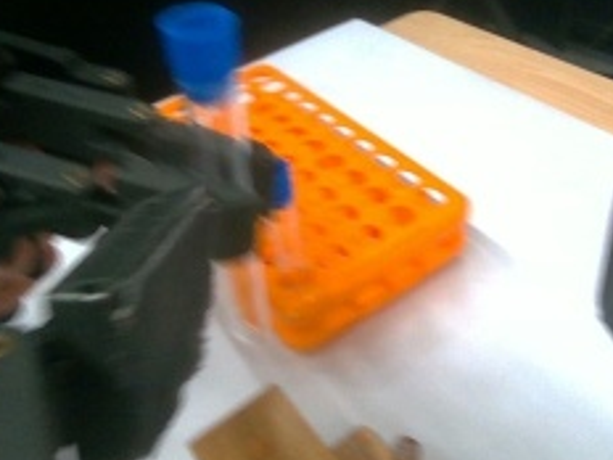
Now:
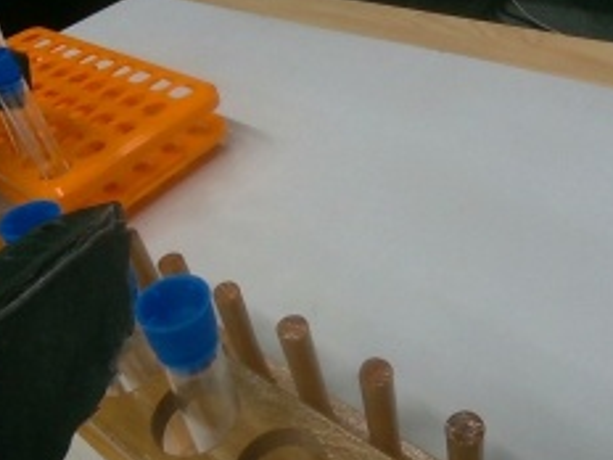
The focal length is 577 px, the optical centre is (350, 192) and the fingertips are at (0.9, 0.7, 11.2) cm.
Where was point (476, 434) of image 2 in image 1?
out of view
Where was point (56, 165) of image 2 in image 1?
[298, 267]
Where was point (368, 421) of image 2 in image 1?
out of view
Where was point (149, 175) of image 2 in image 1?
[384, 289]
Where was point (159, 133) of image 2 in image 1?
[408, 247]
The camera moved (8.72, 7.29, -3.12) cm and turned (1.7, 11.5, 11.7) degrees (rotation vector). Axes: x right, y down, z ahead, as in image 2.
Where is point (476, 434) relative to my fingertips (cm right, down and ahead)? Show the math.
Same point in image 1: out of view, so can't triangulate
Depth by eye ≈ 14.5 cm
Right of the camera = (x − centre x) × depth / focal length = (476 − 350) × 14.5 / 577 = 3.2 cm
Down from the camera = (y − centre y) × depth / focal length = (434 − 192) × 14.5 / 577 = 6.1 cm
From the fingertips = (right, down, depth) − fingertips = (3.2, 6.1, 14.5) − (0.9, 0.7, 11.2) = (2.3, 5.4, 3.3) cm
Would closing now pinch that exact spot? no
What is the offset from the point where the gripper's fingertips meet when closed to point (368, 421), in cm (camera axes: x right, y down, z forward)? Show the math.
Same point in image 1: out of view, so can't triangulate
Depth by eye ≈ 17.3 cm
Right of the camera = (x − centre x) × depth / focal length = (368 − 350) × 17.3 / 577 = 0.5 cm
Down from the camera = (y − centre y) × depth / focal length = (421 − 192) × 17.3 / 577 = 6.9 cm
From the fingertips = (right, down, depth) − fingertips = (0.5, 6.9, 17.3) − (0.9, 0.7, 11.2) = (-0.4, 6.2, 6.1) cm
Would closing now pinch that exact spot? no
